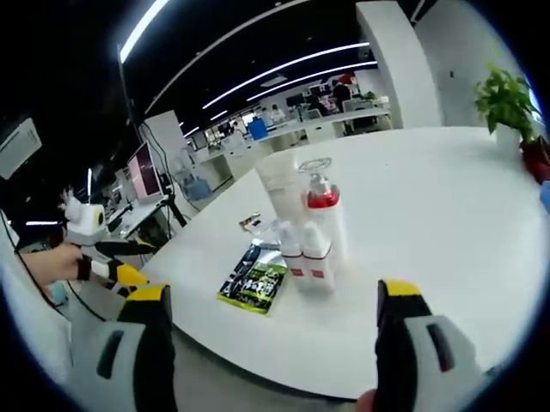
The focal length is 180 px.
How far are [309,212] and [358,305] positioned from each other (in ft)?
0.459

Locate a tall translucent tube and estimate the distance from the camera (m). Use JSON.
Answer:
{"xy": [283, 191], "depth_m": 0.226}

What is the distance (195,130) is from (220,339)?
614.1cm

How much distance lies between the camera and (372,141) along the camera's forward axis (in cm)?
77.9

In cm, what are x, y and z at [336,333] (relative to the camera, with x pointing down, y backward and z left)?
(15.4, -16.6, -7.5)

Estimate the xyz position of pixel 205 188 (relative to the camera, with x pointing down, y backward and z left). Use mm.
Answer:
(-337, -3471, 1374)

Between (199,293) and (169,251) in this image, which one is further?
(169,251)

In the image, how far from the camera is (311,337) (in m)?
0.173

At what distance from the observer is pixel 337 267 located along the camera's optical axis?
0.243 meters

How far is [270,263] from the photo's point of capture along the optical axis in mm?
315

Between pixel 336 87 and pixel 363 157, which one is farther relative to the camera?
pixel 336 87

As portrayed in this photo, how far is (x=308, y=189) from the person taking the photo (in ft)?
0.711

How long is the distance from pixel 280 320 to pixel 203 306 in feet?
0.499

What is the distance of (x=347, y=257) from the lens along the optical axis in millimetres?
266

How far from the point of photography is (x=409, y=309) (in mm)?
53

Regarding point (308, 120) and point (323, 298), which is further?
point (308, 120)

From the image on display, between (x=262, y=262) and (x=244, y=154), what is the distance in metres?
2.740

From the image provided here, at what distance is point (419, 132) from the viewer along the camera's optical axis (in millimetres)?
680
